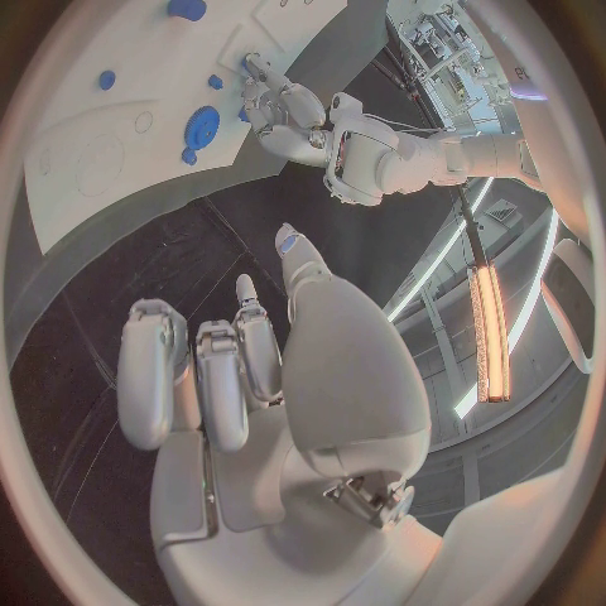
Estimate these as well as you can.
(1) Give the depth of pixel <378, 273> relative to the camera.
(A) 0.620m
(B) 1.214m
(C) 2.376m
(D) 0.317m
Solution: (B)
(2) What distance is pixel <202, 239> from the camera at?
(A) 0.837m
(B) 1.845m
(C) 0.564m
(D) 1.243m
Solution: (A)
(3) Determine whether pixel <197, 171> or pixel <155, 192> is closer to the camera.
(A) pixel <197, 171>
(B) pixel <155, 192>
Solution: (B)
(4) is pixel <219, 278> behind pixel <368, 245> depth-wise
(A) No
(B) Yes
Solution: (A)
(5) Pixel <424, 235> — depth?
(A) 1.824m
(B) 1.118m
(C) 4.851m
(D) 2.975m
Solution: (B)
